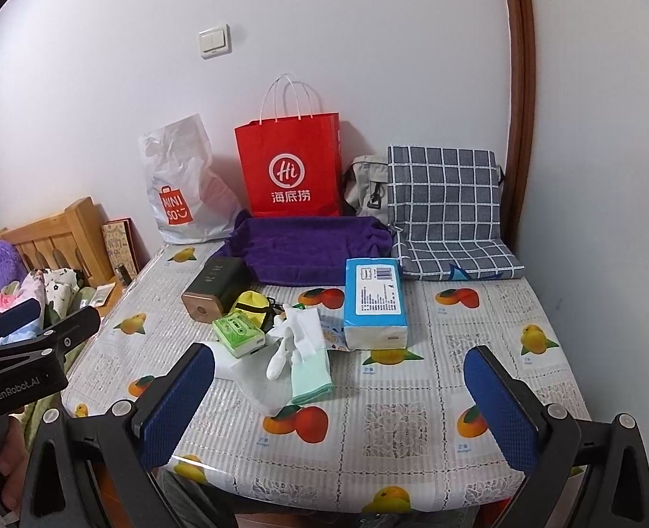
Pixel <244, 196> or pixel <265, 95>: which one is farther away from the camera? Farther: pixel <244, 196>
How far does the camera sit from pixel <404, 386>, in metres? The depth is 0.360 metres.
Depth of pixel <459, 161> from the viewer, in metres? Close to 0.580 metres.
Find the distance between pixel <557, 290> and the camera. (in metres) The camera is 0.531 metres from pixel <557, 290>.
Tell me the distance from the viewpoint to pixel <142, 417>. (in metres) Pixel <142, 417> sits about 0.065 metres away.
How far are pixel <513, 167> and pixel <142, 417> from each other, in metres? My estimate is 0.880 metres.
